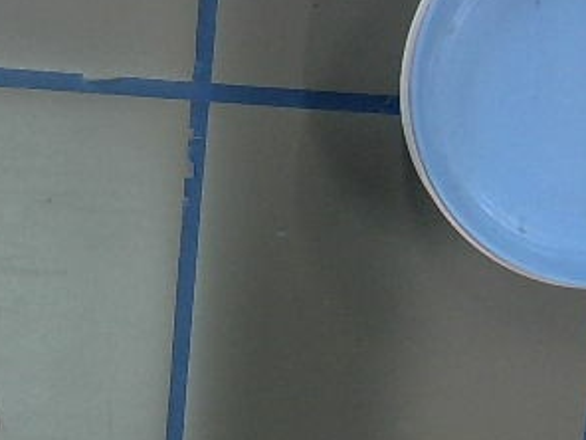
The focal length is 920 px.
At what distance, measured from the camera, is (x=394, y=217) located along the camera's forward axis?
525 millimetres

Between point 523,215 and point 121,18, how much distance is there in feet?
0.790

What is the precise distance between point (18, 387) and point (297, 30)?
0.839ft

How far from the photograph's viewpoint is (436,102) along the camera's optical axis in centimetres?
49.9

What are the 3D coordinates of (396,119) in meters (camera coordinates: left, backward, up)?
(-0.056, -0.517, 0.055)

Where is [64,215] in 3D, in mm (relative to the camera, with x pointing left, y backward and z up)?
(128, -502, 3)

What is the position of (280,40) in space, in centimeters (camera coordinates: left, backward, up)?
(0.8, -50.3, 9.7)

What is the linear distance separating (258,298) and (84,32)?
0.578 feet

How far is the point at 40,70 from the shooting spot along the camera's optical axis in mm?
489

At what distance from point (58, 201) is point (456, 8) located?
0.771 feet

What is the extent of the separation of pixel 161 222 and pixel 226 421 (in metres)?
0.123

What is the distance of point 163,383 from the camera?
523 millimetres

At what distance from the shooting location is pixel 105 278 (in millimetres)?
510

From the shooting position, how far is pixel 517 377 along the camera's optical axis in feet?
1.793

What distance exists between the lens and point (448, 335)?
538mm

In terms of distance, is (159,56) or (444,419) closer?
(159,56)

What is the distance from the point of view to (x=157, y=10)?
49.3 centimetres

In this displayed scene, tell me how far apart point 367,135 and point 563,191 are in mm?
108

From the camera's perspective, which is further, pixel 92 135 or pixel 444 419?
pixel 444 419

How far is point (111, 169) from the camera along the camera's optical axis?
1.647ft
